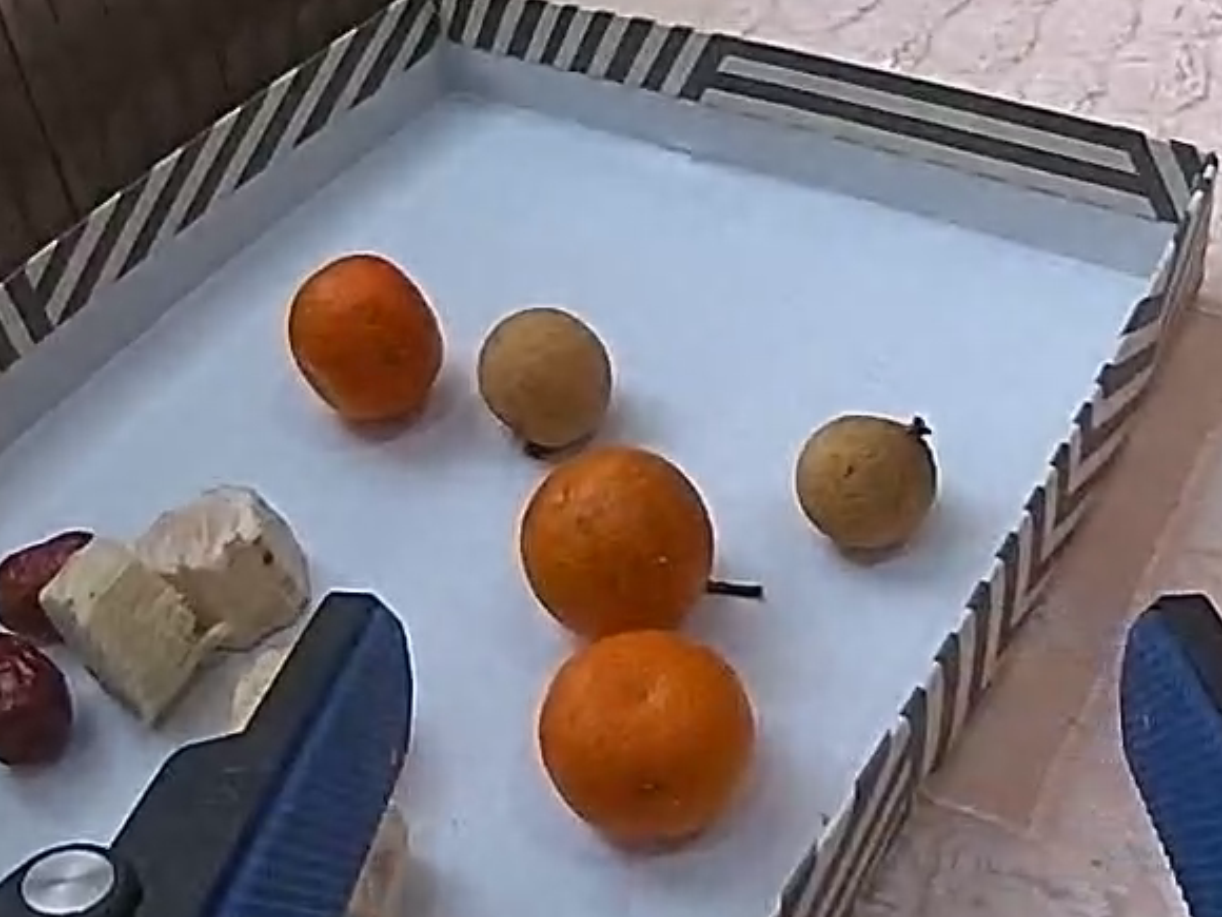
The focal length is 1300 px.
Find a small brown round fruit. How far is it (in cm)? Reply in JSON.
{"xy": [15, 698], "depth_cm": 19.5}
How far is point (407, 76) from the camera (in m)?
0.35
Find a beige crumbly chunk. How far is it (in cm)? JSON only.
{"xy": [108, 601], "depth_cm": 19.7}
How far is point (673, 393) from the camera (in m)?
0.27
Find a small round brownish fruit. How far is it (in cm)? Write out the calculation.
Pixel: (542, 365)
Endpoints: (501, 422), (592, 331)
Apparent size = √((592 - 501)² + (422 - 331)²) = 129 px
Physical size ≈ 2.5 cm
Distance from the camera = focal length · physical size / apparent size = 1300 · 2.5 / 129 = 25.2 cm
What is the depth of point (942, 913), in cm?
17.4
